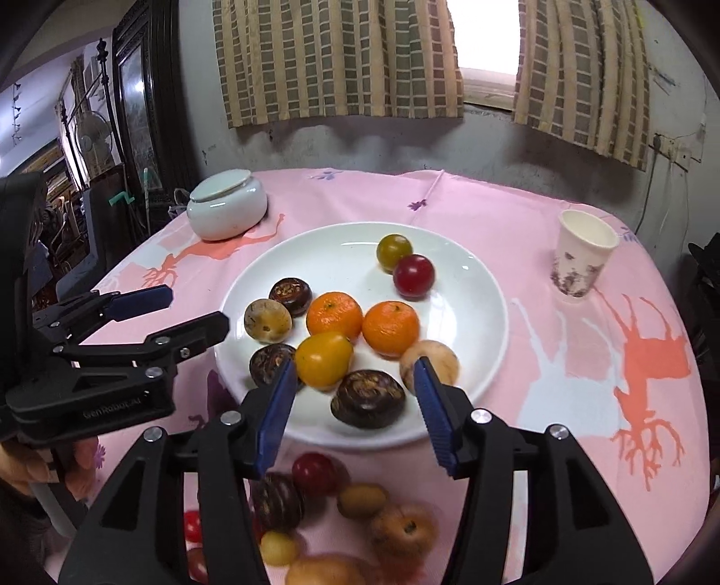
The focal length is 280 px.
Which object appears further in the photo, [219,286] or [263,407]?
[219,286]

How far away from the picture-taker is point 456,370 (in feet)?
0.567

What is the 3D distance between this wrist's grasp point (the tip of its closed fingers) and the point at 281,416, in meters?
0.048

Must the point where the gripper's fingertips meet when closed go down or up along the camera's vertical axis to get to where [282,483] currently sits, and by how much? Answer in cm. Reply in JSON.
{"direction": "down", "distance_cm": 7.3}

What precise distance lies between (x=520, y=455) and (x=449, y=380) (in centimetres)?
10.7

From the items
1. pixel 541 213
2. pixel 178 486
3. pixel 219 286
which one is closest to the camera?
pixel 178 486

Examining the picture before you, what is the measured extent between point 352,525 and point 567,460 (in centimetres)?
14.1

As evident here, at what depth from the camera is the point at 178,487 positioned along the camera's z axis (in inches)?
2.18

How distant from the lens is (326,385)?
0.181m

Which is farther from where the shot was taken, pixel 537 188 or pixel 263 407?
pixel 537 188

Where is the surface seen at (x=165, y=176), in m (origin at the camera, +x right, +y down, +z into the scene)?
(-0.953, -0.586, 1.045)

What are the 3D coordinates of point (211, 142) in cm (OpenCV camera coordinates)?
(-73.3, -76.6, 110.7)

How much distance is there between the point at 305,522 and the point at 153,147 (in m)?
1.550

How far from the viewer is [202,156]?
3.884 ft

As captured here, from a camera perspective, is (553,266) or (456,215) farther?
(456,215)

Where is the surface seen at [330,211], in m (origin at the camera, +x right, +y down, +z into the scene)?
(-0.039, -0.121, 0.393)

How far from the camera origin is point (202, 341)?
130 mm

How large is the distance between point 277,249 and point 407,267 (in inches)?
5.76

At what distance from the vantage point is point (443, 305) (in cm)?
25.3

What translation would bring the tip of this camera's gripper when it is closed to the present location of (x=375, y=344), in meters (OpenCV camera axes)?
(0.013, 0.001, 0.075)

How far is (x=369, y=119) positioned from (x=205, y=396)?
0.943 metres

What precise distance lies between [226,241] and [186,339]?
0.312 m

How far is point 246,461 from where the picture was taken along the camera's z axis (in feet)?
0.202

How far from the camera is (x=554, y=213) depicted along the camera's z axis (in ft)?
1.151

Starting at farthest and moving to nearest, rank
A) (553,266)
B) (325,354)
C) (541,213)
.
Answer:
1. (541,213)
2. (553,266)
3. (325,354)

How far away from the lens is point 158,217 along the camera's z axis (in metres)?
1.214

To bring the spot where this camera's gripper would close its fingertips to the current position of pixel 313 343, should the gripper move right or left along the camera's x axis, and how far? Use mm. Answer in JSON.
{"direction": "left", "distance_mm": 30}
